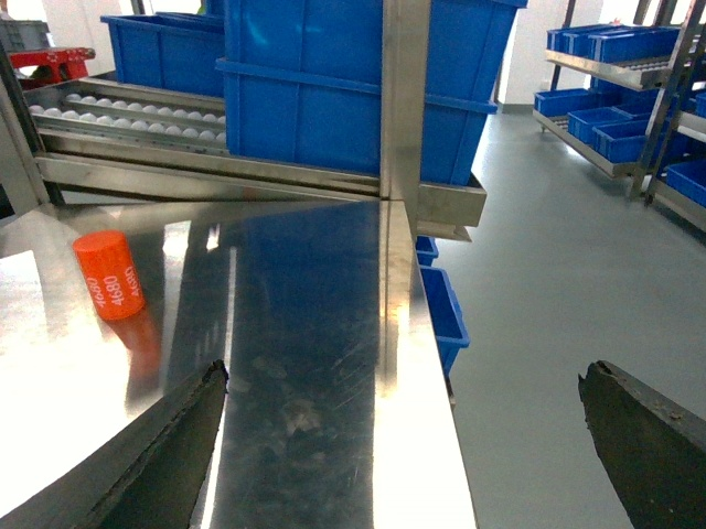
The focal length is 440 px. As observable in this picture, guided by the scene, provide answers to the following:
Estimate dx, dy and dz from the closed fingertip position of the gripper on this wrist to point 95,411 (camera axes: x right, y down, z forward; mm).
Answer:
(-222, 87, 247)

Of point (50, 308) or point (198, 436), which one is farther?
point (50, 308)

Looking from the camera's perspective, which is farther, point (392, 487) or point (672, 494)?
point (392, 487)

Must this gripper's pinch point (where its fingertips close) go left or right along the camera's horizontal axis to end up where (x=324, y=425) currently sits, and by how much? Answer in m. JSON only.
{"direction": "left", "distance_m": 0.038}

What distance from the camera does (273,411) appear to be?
13.74 inches

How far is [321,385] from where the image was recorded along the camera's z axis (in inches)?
14.76

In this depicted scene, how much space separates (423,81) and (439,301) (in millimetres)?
726

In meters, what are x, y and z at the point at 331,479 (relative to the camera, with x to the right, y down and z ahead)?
(-0.021, 0.140, 0.298)

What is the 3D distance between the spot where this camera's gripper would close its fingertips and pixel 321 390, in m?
0.282

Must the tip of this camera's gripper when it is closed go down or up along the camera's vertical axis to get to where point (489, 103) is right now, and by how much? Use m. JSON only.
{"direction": "up", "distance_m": 0.310}

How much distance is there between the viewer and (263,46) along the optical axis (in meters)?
0.715

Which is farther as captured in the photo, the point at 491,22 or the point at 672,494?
the point at 491,22

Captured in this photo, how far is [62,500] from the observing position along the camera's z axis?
0.063m

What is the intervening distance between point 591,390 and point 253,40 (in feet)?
2.533

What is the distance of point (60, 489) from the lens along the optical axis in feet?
0.215

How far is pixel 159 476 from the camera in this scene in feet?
0.250

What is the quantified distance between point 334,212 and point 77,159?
17.53 inches

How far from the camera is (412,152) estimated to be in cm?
70.0

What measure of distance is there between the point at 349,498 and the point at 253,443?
8.3cm

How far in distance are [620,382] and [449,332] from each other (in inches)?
42.40

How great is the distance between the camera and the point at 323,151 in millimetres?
798

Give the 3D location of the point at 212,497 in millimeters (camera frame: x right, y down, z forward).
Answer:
(-98, 147, 287)

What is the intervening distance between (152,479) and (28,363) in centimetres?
42.0

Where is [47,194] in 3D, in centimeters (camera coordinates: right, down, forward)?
(-53.4, -13.6, 74.1)

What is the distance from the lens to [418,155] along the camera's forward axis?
0.703 meters

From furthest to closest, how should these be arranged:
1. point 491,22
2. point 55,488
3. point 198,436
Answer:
point 491,22 > point 198,436 > point 55,488

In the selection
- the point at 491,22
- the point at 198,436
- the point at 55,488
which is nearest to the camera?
the point at 55,488
